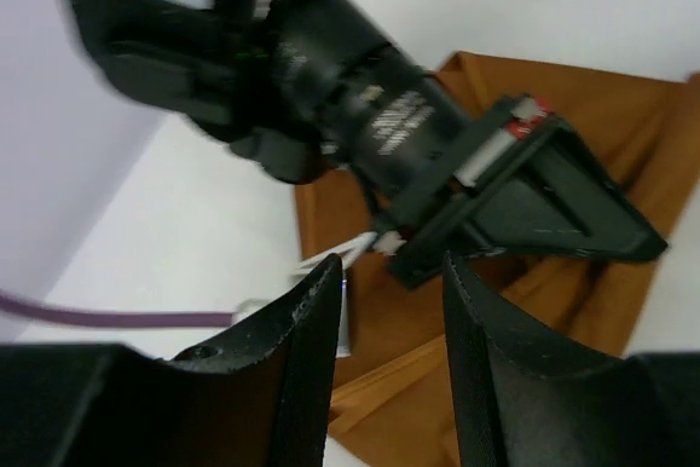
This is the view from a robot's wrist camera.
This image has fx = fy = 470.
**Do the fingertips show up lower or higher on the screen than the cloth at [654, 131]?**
lower

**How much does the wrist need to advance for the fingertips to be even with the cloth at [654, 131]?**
about 11.1 cm

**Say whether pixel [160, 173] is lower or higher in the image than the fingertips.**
higher

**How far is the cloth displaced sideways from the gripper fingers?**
right: 14.5 cm

